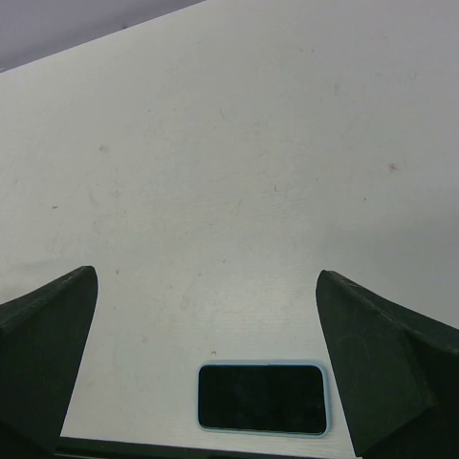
> Would the phone seen at <259, 397> remain out ahead of the end effector after it moves 0.9 inches forward? True or false?
True.
> The phone seen at <259, 397>, left or right of the fingertips, and how much? No need to be exact.
Probably 2 inches right.
